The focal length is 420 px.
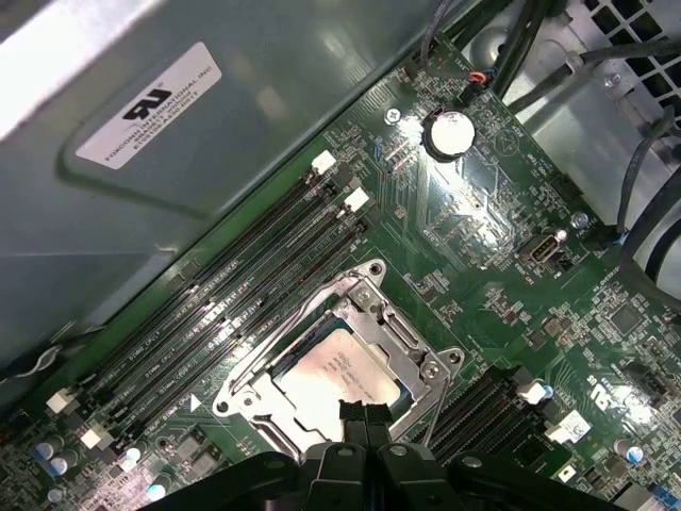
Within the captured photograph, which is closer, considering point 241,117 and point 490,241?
point 241,117

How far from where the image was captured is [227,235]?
19.2cm

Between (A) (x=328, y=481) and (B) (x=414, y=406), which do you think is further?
(B) (x=414, y=406)

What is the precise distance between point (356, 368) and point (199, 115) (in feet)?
0.426

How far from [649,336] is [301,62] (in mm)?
207

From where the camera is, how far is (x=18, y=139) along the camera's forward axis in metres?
0.061

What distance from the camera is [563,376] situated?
0.203 m

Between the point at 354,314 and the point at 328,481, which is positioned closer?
the point at 328,481

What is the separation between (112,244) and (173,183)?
0.028m

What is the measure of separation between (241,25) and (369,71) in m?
0.110

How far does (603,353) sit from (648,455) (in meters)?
0.057

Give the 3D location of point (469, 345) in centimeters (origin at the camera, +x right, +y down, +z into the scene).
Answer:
(6.2, 4.0, 20.0)

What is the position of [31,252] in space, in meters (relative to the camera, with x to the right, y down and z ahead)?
(-0.069, -0.002, 0.093)

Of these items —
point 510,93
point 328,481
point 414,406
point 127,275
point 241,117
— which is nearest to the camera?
point 328,481

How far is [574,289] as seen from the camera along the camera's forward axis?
0.202 metres

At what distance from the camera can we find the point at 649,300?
0.670ft

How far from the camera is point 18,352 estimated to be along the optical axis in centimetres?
15.4

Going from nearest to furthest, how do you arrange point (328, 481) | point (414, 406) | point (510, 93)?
1. point (328, 481)
2. point (414, 406)
3. point (510, 93)

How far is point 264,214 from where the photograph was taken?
18.9 cm

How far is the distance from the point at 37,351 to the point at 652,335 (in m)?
0.278

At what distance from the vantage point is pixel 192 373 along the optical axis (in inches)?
7.57

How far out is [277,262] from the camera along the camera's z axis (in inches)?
7.57

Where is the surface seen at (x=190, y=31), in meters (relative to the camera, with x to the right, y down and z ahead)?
(-0.025, -0.038, 0.070)
